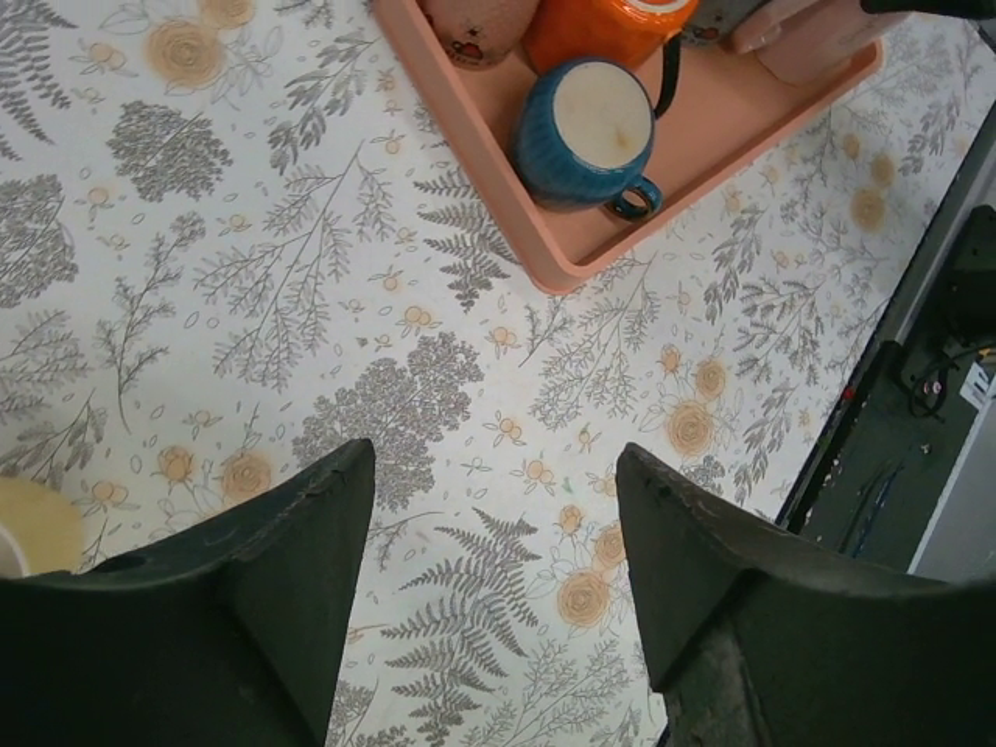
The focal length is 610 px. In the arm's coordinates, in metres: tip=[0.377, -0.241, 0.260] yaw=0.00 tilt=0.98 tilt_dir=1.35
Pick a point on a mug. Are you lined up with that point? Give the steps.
Mug: at (582, 139)
Where the gripper would land, going straight down: (373, 438)
Offset right in the image ≈ 0.101 m
Offset up in the image ≈ 0.171 m
Image right, in the arm's axes = (cos(yaw), sin(yaw)) = (cos(0.00), sin(0.00)) = (1.000, 0.000)
Image up, in the arm's axes = (-sin(yaw), cos(yaw)) = (0.000, 1.000)
Move = offset right × image right + offset up × image up = 0.101 × (1.000, 0.000) + 0.171 × (0.000, 1.000) = (0.101, 0.171) m
Target = tip + move = (0.377, -0.241) + (0.101, 0.171) = (0.478, -0.070) m
Length of the move = √(0.101² + 0.171²) = 0.199 m
Lined up (within 0.02 m)? 0.199 ≥ 0.02, so no
